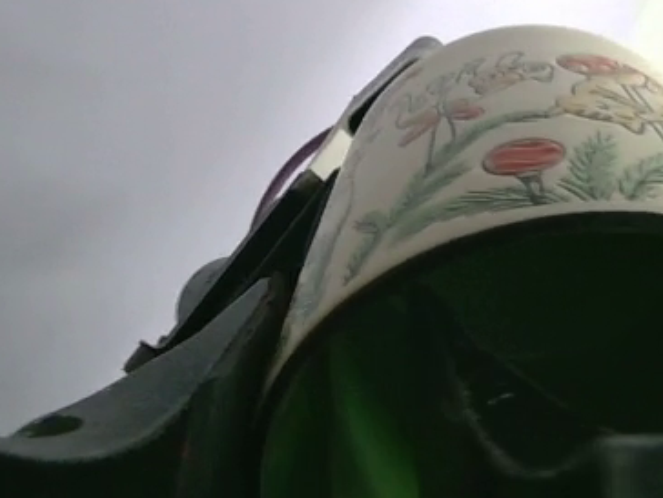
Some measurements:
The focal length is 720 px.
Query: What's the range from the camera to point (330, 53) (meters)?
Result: Point (330, 53) lies at roughly 0.649 meters from the camera.
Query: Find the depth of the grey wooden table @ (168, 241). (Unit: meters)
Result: I can't see the grey wooden table here.
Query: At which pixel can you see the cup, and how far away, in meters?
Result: (523, 154), 0.104 meters
